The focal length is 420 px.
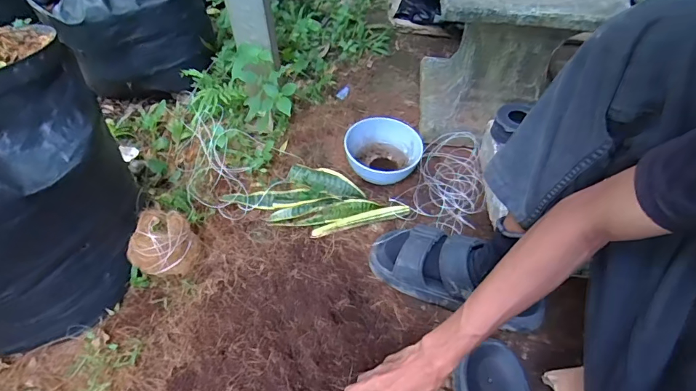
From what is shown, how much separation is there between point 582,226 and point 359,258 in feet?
1.300

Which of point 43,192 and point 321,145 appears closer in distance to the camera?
point 43,192

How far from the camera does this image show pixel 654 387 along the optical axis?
0.372 m

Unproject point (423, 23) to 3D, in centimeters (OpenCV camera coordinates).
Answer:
(21.6, -48.9, 117.2)

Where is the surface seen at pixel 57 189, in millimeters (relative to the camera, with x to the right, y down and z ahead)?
(-340, -7, 501)

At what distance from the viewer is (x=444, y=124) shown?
0.873m

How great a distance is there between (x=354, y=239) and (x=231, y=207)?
23.1 cm

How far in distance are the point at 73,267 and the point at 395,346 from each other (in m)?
0.460

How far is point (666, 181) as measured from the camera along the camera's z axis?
0.307 meters

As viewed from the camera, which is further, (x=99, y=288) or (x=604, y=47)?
(x=99, y=288)

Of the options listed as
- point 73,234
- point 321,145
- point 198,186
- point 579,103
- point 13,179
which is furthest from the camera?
point 321,145

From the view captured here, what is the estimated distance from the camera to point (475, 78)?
0.848 m

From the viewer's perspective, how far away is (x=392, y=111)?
3.168ft

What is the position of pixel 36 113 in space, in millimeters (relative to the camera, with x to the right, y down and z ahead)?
(-373, -99, 513)

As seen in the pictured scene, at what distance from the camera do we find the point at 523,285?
1.428 ft

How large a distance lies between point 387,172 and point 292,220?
19.0 cm

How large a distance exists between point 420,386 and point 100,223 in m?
0.467

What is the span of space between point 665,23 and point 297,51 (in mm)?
857

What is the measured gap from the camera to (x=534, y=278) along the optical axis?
428 millimetres

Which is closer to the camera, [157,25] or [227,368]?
[227,368]

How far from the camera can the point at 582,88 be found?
394mm

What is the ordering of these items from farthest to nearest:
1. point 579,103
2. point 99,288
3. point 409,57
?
point 409,57 → point 99,288 → point 579,103

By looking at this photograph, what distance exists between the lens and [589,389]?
0.433 m
